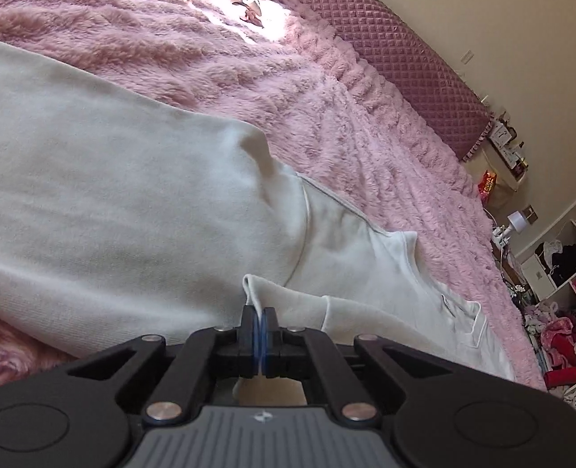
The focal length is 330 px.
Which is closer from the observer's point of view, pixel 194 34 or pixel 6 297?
pixel 6 297

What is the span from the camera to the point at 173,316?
0.13m

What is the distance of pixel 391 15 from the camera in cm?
155.3

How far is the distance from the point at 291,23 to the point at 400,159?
0.80 metres

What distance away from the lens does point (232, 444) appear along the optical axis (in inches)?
1.97

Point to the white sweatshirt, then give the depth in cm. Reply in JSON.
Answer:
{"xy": [82, 187], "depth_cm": 13.8}

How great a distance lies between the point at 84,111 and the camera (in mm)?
169

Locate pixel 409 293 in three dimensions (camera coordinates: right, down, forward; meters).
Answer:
(0.121, 0.058, 0.312)

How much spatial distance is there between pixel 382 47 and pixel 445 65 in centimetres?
42.3

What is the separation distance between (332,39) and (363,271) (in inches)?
62.40

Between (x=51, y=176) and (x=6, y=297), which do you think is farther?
(x=51, y=176)

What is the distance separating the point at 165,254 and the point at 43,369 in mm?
77

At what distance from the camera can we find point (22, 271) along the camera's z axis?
0.305ft

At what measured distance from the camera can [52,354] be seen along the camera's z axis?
88 millimetres

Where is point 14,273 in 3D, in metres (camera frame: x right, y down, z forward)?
(-0.097, 0.014, 0.089)

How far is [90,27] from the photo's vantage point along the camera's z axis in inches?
9.13

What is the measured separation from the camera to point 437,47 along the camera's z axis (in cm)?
176.8

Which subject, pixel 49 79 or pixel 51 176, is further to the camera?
pixel 49 79
